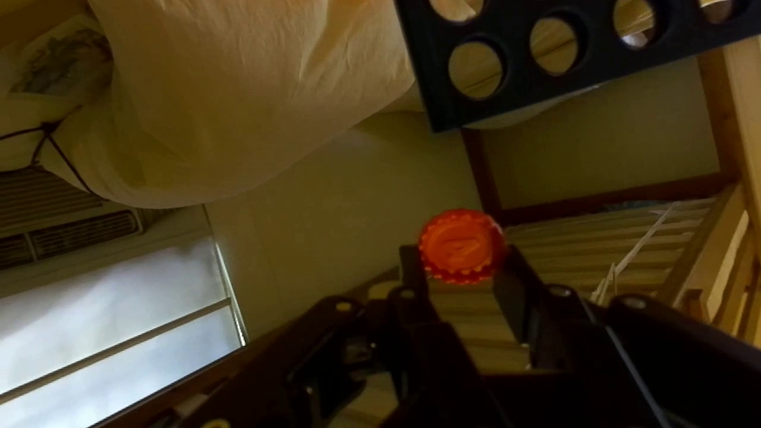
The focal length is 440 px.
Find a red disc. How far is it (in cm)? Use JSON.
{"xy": [460, 244], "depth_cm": 14.7}
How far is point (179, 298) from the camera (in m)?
1.20
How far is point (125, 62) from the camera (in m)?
0.41
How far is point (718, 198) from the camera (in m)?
1.32
